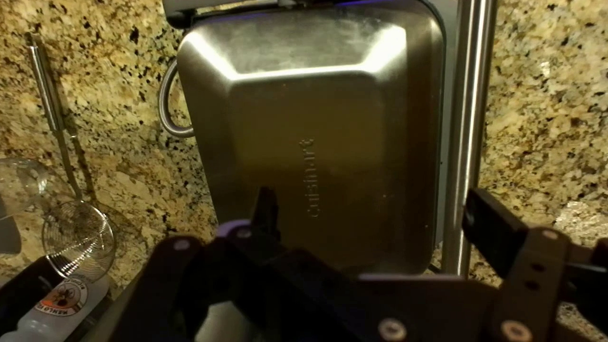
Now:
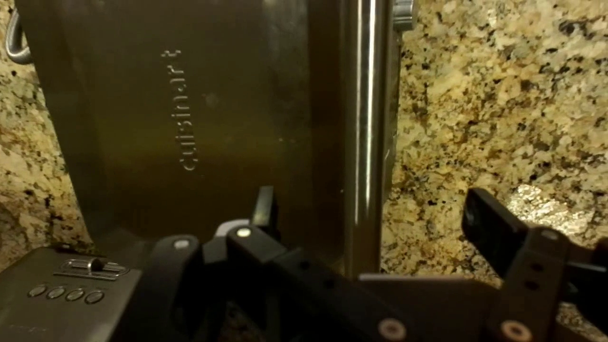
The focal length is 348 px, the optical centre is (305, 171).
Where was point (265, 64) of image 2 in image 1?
[375, 147]
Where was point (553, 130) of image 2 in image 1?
[600, 157]
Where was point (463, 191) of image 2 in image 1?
[518, 207]
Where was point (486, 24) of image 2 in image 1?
[540, 75]
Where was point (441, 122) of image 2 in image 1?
[499, 152]
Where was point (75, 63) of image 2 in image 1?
[235, 147]
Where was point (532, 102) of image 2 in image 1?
[581, 135]
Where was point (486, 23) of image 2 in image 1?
[540, 74]
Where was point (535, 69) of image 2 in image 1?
[584, 108]
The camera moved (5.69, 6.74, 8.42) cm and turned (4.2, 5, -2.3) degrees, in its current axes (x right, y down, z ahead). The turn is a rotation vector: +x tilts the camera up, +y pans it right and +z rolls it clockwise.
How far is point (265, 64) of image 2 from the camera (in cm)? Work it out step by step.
Same point in image 1: (375, 147)
Lens distortion: small
Without the rotation = (375, 147) rotated by (-4.2, -5, 2.3) degrees = (344, 175)
Shift in y = 175 - 64 = 111 px
Pixels from centre = 175 - 171 = 4 px
Depth = (focal length * move down - pixels from centre * move ahead) / shift = (348 * 6.74 - 4 * 8.42) / 111 = (2345.52 - 33.68) / 111 = 2311.84 / 111 = 20.8 cm
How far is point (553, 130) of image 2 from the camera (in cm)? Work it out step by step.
Same point in image 1: (600, 157)
Lens distortion: small
Without the rotation = (600, 157) rotated by (-4.2, -5, 2.3) degrees = (551, 193)
Shift in y = 193 - 130 = 63 px
Pixels from centre = 193 - 171 = 22 px
Depth = (focal length * move down - pixels from centre * move ahead) / shift = (348 * 6.74 - 22 * 8.42) / 63 = (2345.52 - 185.24) / 63 = 2160.28 / 63 = 34.3 cm
